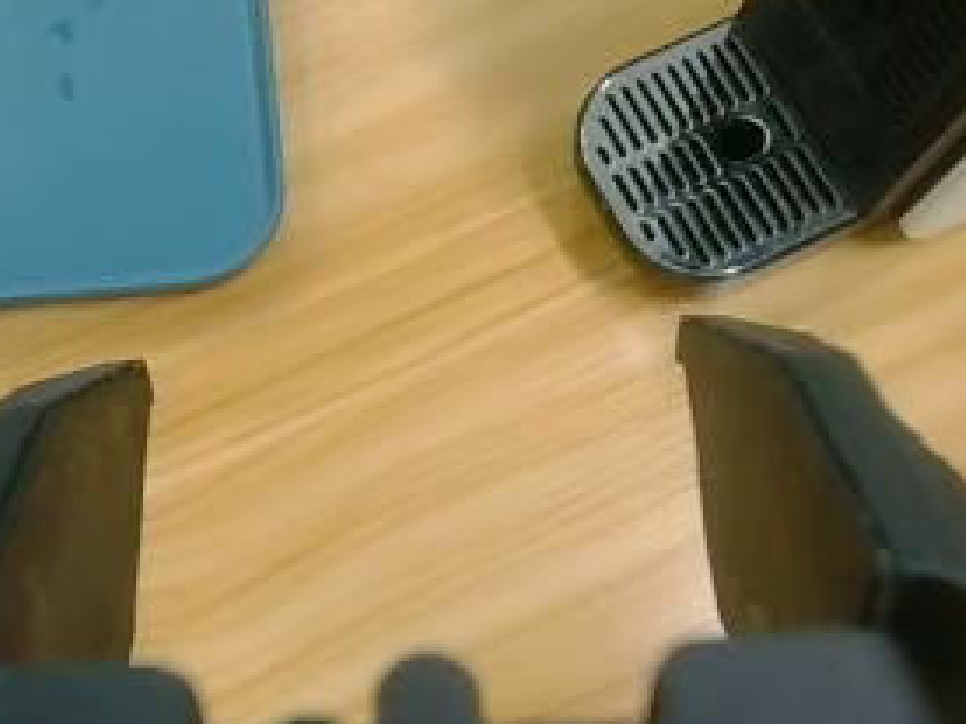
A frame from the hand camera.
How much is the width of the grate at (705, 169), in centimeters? 6.9cm
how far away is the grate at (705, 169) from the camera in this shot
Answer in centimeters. 34.4cm
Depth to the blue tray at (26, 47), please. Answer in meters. 0.372m
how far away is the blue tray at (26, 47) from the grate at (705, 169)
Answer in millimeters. 243mm
